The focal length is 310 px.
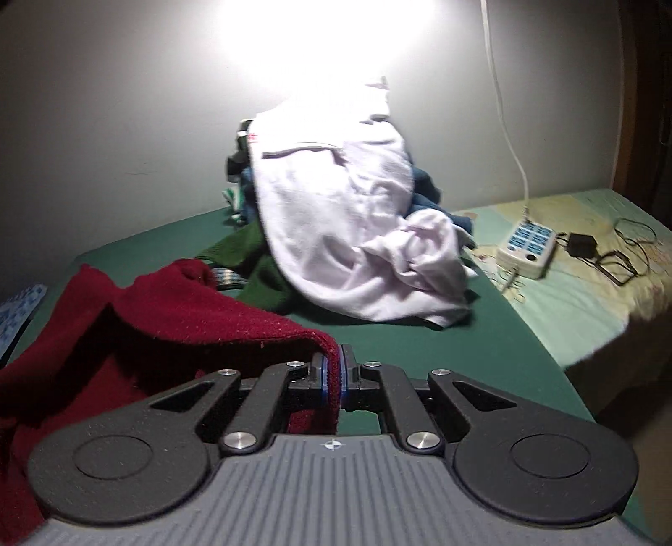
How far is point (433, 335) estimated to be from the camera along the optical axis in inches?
11.12

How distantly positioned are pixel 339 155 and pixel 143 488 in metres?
0.394

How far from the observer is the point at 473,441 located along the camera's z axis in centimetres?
5.4

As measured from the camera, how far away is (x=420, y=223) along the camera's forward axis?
30.7cm

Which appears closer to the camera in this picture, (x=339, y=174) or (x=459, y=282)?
(x=459, y=282)

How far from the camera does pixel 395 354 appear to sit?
271 mm

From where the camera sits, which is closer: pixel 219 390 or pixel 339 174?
pixel 219 390

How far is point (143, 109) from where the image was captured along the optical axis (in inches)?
18.58

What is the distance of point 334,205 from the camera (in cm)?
34.2

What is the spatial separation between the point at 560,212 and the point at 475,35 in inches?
19.66

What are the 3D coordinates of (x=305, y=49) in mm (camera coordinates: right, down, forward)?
(-57, -423, 481)

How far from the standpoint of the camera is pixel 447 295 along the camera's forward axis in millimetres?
287

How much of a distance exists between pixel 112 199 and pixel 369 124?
0.562 m

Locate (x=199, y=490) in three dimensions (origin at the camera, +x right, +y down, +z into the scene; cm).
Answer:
(-2.3, 3.7, 4.1)

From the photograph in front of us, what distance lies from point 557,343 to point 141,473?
1.660 ft

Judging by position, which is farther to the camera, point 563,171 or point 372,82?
point 563,171

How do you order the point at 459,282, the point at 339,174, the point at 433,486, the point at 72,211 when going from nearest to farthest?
the point at 433,486
the point at 459,282
the point at 339,174
the point at 72,211

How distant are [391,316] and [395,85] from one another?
49.8 centimetres

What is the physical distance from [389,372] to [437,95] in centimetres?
66.4

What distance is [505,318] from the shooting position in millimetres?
282

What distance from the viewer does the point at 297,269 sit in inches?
13.07

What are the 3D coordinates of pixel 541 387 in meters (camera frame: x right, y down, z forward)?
(0.176, 0.098, 0.212)

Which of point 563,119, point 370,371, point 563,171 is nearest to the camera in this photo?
point 370,371
